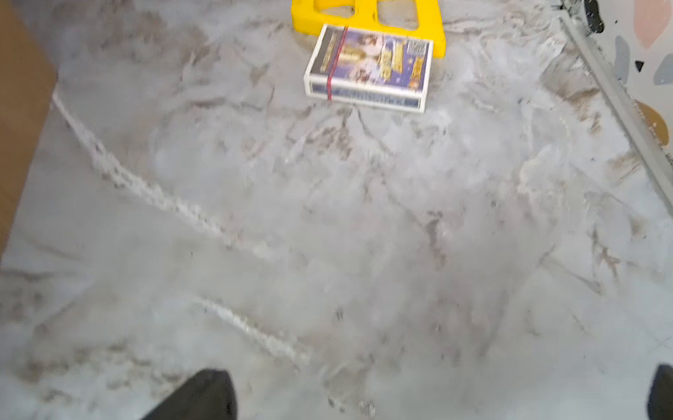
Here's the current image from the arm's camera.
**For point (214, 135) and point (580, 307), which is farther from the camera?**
It would be point (214, 135).

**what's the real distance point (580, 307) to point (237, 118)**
My estimate is 0.251 m.

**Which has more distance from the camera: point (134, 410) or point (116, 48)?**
Point (116, 48) lies farther out.

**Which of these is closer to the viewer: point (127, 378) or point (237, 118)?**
Going with point (127, 378).

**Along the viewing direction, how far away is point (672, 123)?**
Close to 0.326 m.

